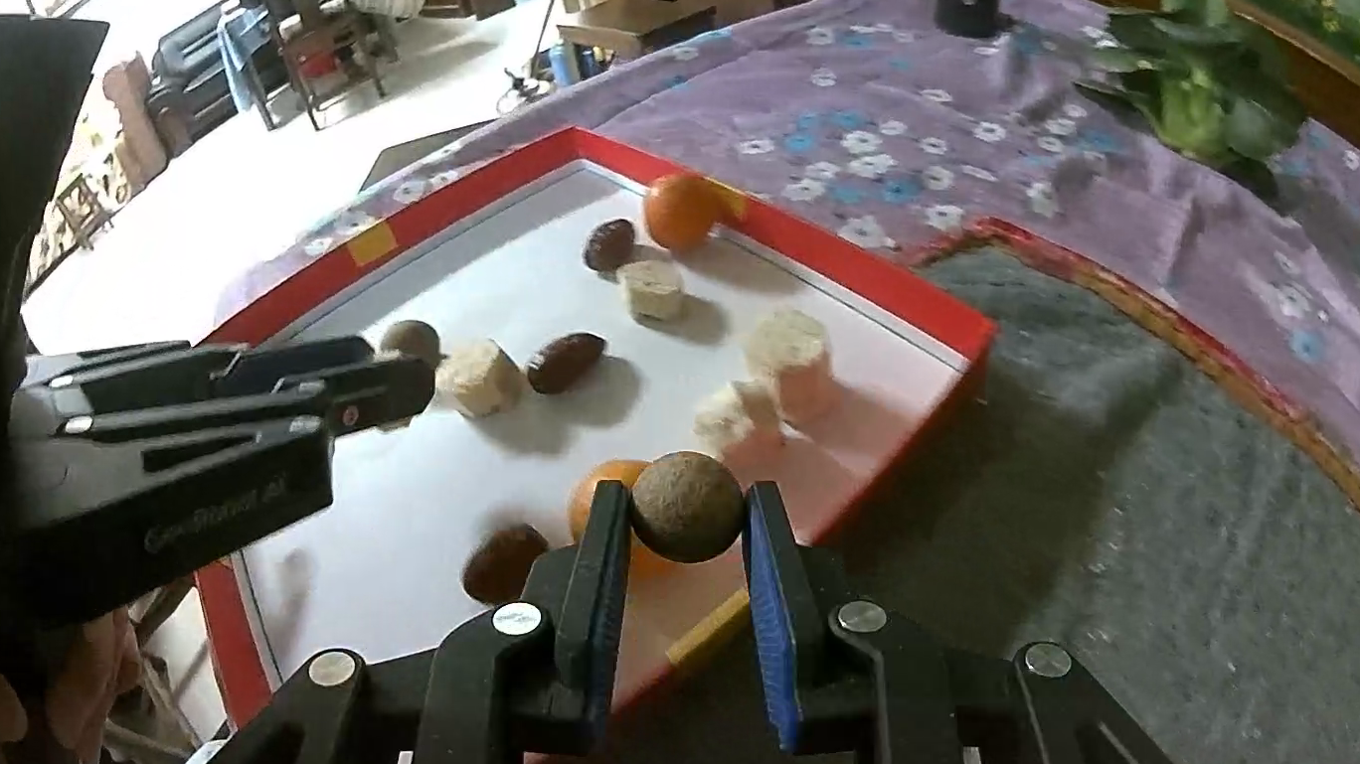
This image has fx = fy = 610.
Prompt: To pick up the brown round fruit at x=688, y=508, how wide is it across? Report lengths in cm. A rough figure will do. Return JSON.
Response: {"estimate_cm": 2}

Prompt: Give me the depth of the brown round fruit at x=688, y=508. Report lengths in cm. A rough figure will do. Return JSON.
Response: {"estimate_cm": 11}

